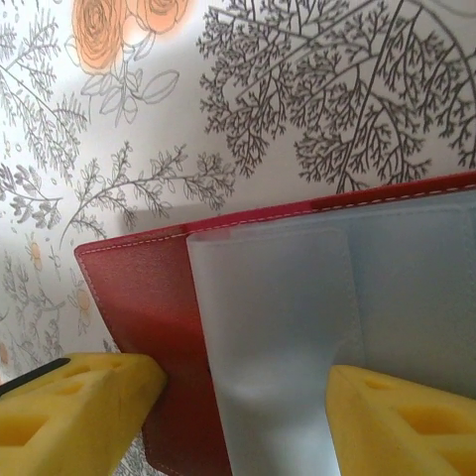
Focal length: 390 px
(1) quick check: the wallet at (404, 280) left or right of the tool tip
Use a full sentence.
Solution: Measured against the claw, the wallet at (404, 280) lies right.
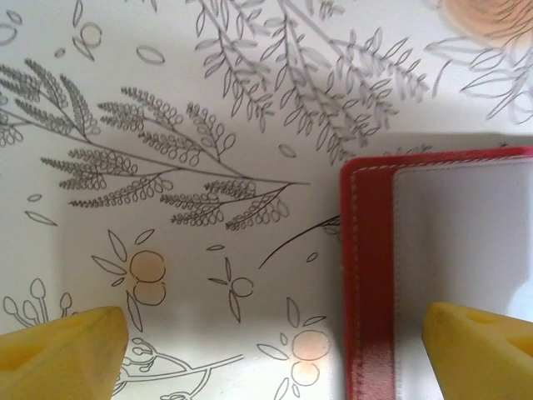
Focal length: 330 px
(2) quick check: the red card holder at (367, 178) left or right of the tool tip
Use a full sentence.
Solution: Measured against the claw, the red card holder at (367, 178) lies right.
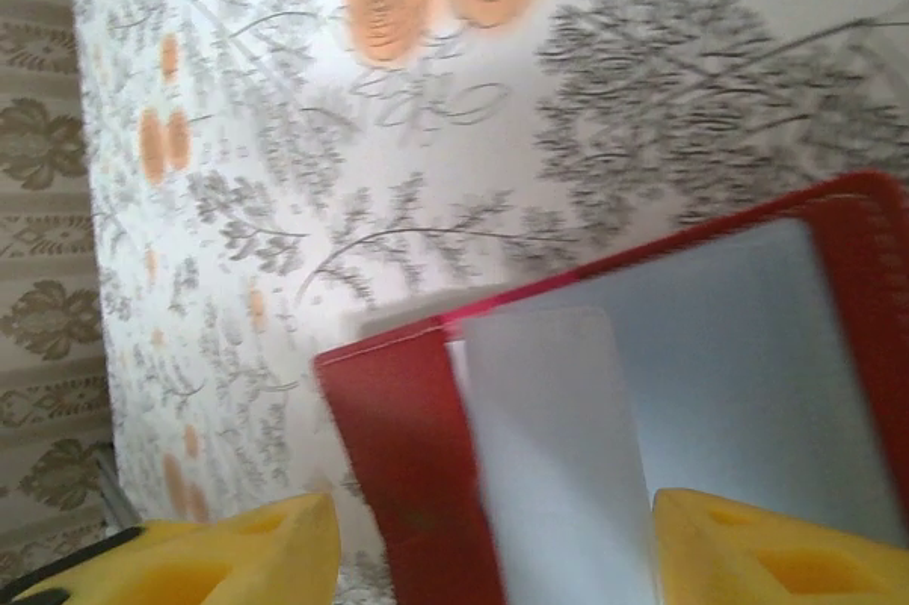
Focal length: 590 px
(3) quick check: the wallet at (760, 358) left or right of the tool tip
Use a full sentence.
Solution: Measured against the claw, the wallet at (760, 358) lies right.
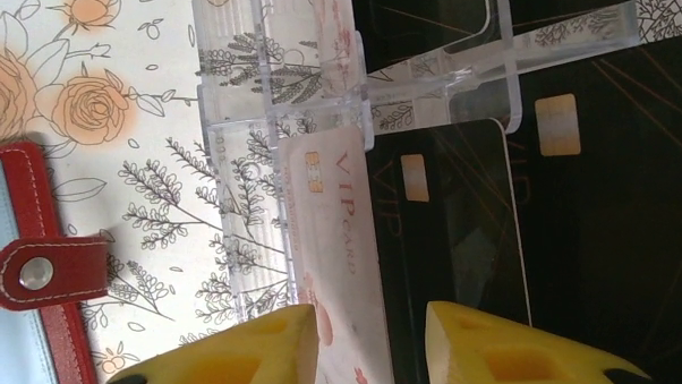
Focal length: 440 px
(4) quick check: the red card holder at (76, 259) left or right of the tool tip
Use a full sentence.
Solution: Measured against the claw, the red card holder at (76, 259) lies left.
